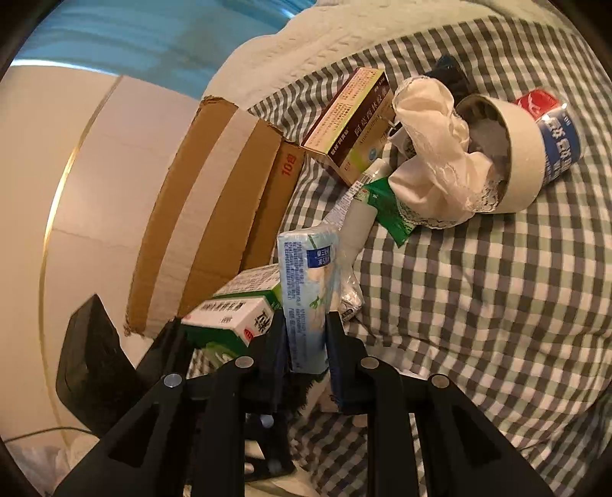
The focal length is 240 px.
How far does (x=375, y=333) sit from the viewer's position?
0.649ft

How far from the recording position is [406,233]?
161mm

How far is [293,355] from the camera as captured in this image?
0.110 m

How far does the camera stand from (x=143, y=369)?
14.2 centimetres

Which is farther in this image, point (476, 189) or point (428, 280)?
point (428, 280)

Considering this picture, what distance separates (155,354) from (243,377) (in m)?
0.142

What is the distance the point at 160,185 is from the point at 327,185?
2.614 ft

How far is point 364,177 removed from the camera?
200mm

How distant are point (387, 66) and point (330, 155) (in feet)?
0.525

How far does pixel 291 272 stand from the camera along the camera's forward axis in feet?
0.331

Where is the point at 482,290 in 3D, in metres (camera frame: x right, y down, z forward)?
(0.114, 0.022, 0.119)

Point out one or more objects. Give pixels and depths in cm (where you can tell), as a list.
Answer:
- light blue tissue pack [308, 291]: 10.1 cm
- brown medicine box [352, 122]: 16.4 cm
- paper tube [513, 153]
- green sachet [390, 207]: 16.6 cm

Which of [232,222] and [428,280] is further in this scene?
[232,222]

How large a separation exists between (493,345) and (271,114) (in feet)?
1.388

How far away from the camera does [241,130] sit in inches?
9.00

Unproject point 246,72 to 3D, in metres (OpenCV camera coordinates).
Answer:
(-0.174, -0.539, 0.519)

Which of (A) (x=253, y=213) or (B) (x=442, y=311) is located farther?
(A) (x=253, y=213)

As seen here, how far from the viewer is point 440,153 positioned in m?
0.102
